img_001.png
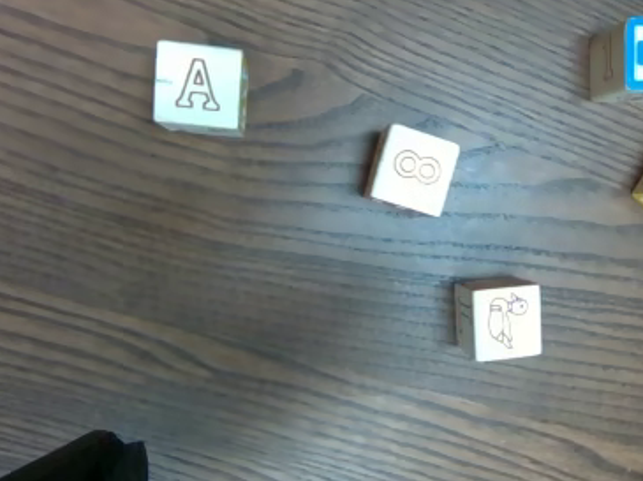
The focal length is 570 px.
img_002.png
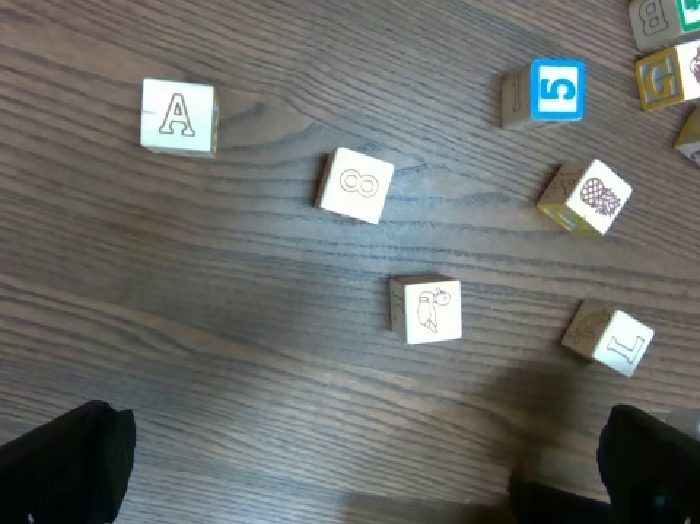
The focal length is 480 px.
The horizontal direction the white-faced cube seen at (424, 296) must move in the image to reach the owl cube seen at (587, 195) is right.
